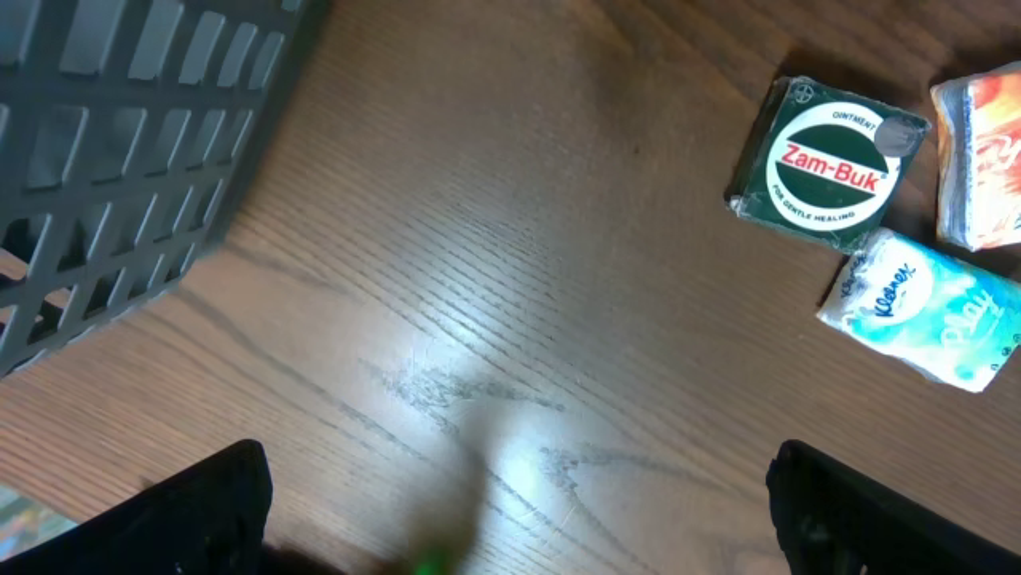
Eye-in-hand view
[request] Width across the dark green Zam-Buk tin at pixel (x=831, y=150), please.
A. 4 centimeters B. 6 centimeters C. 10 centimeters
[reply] B
